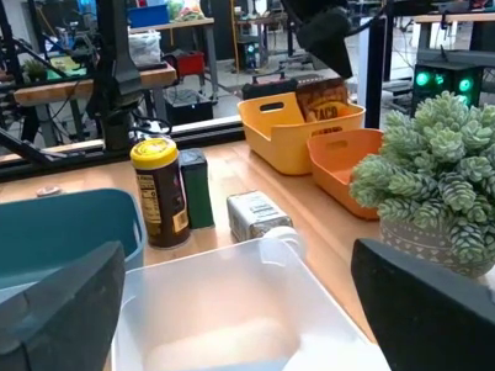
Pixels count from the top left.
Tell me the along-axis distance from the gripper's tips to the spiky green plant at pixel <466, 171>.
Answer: roughly 17.0 centimetres
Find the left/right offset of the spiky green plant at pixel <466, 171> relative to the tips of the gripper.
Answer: 17.6 centimetres to the right
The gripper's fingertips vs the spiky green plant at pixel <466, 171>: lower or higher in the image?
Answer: lower
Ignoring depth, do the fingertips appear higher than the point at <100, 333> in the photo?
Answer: yes
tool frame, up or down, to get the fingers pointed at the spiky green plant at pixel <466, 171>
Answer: down
